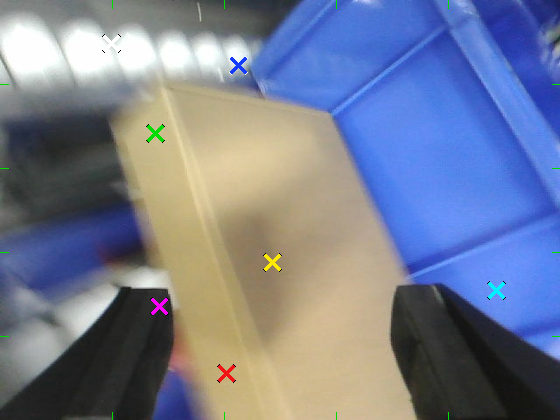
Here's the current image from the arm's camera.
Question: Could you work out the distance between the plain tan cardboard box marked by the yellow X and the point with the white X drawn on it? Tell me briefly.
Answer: Around 210 millimetres, point to point.

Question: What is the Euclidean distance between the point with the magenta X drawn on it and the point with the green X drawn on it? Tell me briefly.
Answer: Estimated: 143 millimetres.

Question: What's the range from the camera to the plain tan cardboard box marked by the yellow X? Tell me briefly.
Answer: 241 millimetres from the camera.

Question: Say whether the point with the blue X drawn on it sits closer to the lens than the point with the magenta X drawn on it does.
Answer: No.

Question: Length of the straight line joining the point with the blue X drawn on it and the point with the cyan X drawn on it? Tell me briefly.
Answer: Straight line: 279 millimetres.

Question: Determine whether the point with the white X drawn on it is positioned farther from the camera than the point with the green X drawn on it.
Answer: Yes.

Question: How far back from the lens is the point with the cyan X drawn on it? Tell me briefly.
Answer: Close to 283 millimetres.

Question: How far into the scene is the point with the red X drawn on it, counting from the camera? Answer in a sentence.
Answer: The point with the red X drawn on it sits about 220 millimetres away.

